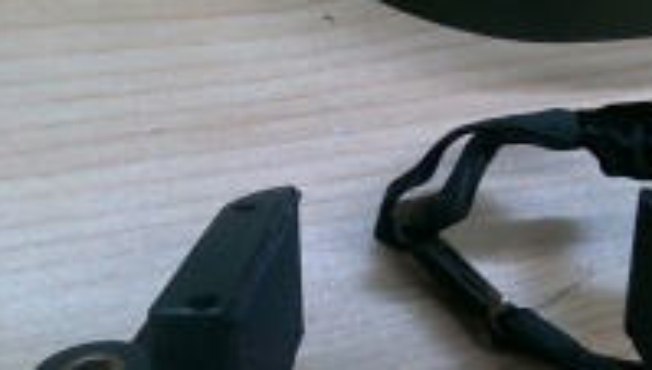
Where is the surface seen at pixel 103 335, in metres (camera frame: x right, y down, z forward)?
(-0.037, 0.026, 0.123)

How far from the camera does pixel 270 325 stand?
0.083 metres

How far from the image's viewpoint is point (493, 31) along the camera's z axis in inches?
6.31

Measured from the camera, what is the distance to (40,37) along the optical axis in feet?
0.511

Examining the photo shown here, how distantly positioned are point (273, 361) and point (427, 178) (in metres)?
0.062

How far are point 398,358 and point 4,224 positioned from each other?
2.92 inches

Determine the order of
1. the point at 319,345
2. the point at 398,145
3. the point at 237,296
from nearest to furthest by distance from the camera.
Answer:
the point at 237,296, the point at 319,345, the point at 398,145

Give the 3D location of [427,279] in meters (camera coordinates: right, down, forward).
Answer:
(0.019, 0.018, 0.130)

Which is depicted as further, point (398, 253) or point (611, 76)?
point (611, 76)

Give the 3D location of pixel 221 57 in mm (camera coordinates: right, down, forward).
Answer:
(-22, -27, 155)

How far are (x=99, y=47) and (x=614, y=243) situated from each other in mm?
113

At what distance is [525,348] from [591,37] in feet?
0.266

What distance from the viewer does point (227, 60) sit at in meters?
0.155

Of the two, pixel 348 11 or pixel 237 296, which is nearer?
pixel 237 296

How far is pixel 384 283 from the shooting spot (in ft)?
0.426

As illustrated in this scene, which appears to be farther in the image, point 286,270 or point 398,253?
point 398,253

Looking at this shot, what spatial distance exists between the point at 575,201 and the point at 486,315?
35 mm

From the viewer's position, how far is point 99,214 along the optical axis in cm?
13.5

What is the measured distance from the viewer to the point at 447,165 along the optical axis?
0.141 metres

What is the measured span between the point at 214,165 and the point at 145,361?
7.6cm

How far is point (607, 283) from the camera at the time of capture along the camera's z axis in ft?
0.430

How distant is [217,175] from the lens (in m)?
0.140

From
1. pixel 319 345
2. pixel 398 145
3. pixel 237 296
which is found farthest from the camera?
pixel 398 145
